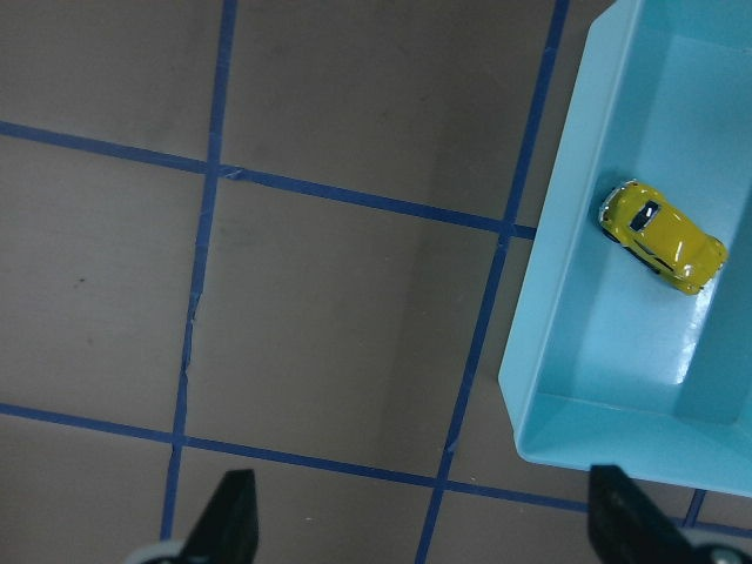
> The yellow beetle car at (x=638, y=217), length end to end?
3.9 inches
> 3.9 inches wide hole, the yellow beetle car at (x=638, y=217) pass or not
Yes
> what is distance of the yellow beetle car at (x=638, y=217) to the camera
16.0 inches
